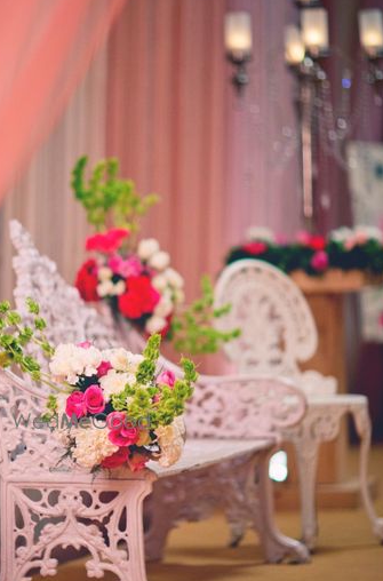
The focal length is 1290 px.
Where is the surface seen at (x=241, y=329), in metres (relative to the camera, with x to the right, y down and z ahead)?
(0.20, 0.16, 5.15)

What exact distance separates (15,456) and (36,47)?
120cm

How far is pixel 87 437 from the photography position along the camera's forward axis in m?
3.23

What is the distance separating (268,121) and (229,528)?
124 inches

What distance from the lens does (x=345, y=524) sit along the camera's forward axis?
5.30 m

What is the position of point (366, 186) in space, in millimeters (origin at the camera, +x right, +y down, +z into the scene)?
(1141, -675, 8440)

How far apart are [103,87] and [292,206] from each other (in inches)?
109

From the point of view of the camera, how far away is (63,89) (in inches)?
134

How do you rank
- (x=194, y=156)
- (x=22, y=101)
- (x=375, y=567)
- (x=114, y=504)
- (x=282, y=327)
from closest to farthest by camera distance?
(x=22, y=101) < (x=114, y=504) < (x=375, y=567) < (x=282, y=327) < (x=194, y=156)

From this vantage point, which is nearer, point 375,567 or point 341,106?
point 375,567

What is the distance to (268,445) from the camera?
4.35 meters

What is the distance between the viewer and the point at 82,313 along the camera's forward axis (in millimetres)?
4192

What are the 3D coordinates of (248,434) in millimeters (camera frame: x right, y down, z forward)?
(195, 490, 4414)

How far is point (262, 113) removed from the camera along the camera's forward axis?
754 cm

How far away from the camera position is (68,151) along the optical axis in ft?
16.3

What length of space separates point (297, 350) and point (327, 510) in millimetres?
944

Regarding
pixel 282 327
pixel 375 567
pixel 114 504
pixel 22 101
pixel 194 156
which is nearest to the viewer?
pixel 22 101

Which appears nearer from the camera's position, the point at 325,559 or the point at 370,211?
the point at 325,559

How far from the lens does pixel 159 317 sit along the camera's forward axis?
444 centimetres

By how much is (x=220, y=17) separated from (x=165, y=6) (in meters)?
0.71

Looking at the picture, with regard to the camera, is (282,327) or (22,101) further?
(282,327)

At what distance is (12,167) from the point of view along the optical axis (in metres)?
2.82

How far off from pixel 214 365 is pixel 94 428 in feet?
10.4
